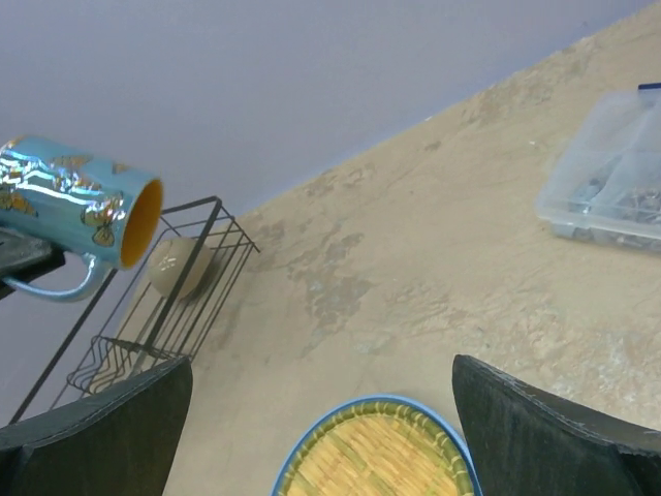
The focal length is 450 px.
Pushed sideways the long way to the frame's border, which border does the mug at pixel (69, 196) hit, left or right? Answer: right
Gust hitting the mug at pixel (69, 196) on its outward-facing side: would it move left or right in the photo? Answer: right
